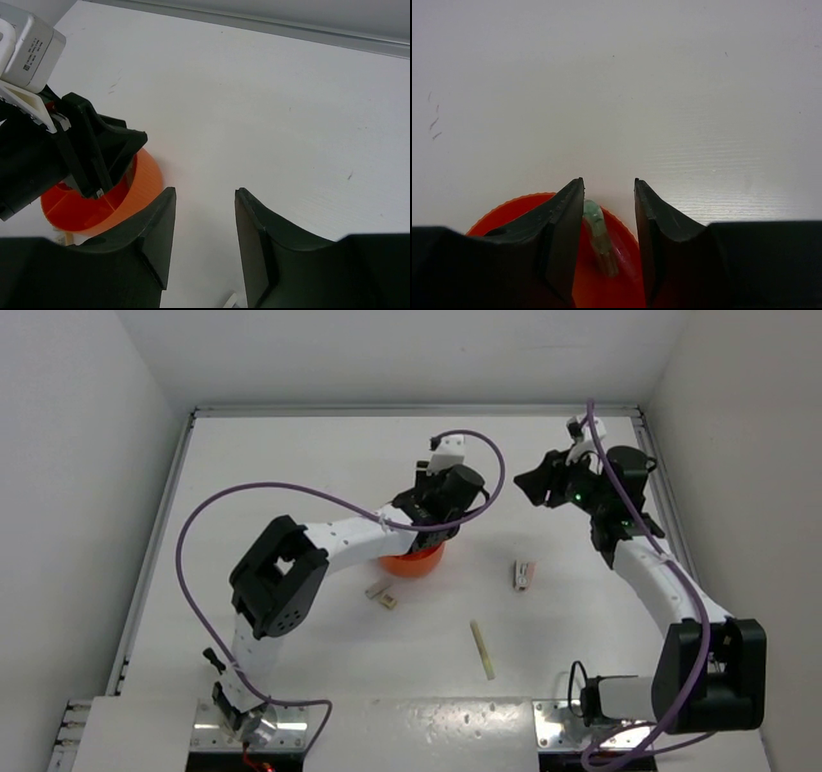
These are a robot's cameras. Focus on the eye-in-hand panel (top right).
From the fingertips, the distance to the orange organiser at [501, 215] comes to 9 centimeters.
